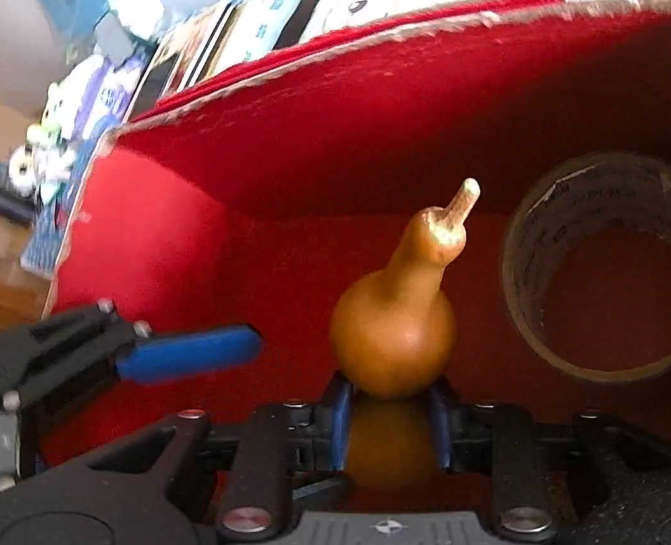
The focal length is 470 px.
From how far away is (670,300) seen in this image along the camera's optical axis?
16.9 cm

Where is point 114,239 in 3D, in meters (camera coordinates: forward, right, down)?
(0.254, -0.129, -0.019)

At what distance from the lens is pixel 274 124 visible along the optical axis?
200mm

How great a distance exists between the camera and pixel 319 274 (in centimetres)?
29.2

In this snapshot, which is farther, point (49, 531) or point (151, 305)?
point (151, 305)

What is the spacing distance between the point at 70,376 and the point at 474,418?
138 millimetres

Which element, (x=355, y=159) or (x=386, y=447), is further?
(x=355, y=159)

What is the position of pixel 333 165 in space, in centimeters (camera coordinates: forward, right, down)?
(22.7, -0.1, -5.2)

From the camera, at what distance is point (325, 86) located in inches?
6.47

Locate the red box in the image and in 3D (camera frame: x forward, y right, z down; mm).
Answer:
(154, 236), at (277, -112, -22)

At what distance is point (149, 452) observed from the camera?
0.261 feet

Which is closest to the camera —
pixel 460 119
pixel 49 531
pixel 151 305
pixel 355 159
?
pixel 49 531

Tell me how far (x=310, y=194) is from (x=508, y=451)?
217 millimetres

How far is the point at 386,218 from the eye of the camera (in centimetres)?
27.4

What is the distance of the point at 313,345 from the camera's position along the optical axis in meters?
0.277

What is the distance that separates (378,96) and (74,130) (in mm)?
661

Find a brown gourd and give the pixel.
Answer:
[393, 325]

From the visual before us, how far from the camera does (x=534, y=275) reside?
0.182 meters

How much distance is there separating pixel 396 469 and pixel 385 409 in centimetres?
1.7
